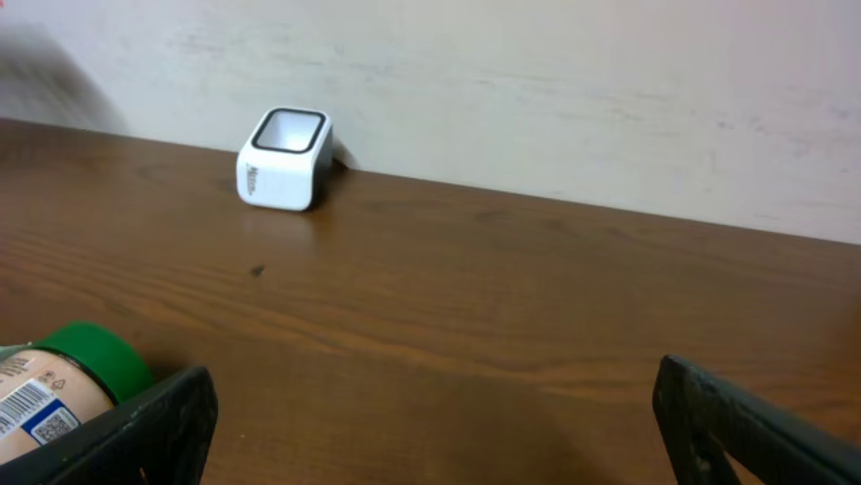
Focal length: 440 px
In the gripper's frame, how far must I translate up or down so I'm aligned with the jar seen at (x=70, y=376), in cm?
7.7 cm down
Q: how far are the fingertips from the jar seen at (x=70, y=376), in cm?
21.1 cm
